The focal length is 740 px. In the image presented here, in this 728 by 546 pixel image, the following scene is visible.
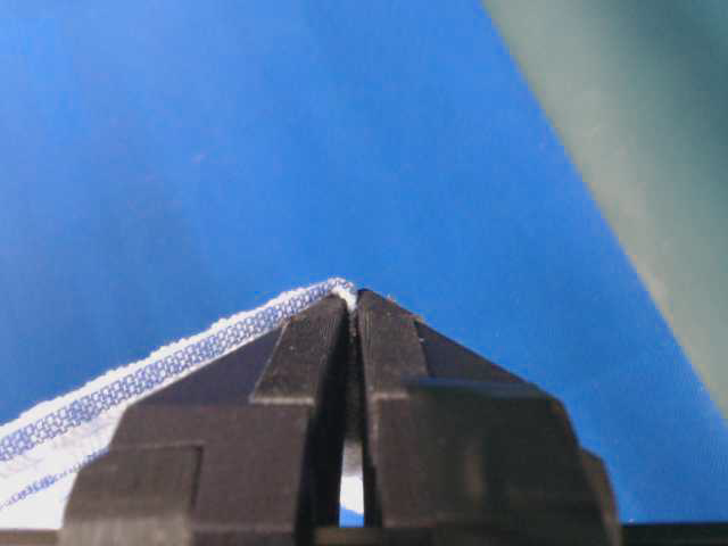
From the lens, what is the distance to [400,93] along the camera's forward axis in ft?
1.176

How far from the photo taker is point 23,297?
11.46 inches

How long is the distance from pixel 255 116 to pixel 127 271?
0.313 ft

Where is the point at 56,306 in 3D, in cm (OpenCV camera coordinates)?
(-11.9, 0.9, 29.1)

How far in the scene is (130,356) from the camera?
28.6 centimetres

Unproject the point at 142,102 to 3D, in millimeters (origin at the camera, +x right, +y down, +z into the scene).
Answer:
(-99, -83, 339)

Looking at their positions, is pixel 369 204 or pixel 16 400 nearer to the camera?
pixel 16 400

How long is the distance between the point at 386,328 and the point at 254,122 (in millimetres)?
242

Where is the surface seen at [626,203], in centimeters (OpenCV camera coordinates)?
(12.3, -3.7, 34.1)

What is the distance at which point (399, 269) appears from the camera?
1.037ft

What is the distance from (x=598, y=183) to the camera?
13.61 inches

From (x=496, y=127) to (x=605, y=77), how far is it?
0.057 metres

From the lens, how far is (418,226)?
0.326 m

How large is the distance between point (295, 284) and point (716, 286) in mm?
186

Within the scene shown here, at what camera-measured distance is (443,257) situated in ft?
1.053

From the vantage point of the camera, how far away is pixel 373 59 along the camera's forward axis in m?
0.366

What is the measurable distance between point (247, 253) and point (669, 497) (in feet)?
0.640

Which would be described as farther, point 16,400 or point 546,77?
point 546,77

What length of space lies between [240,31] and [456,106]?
11.3cm

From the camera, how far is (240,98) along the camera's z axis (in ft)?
1.137

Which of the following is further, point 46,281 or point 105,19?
point 105,19
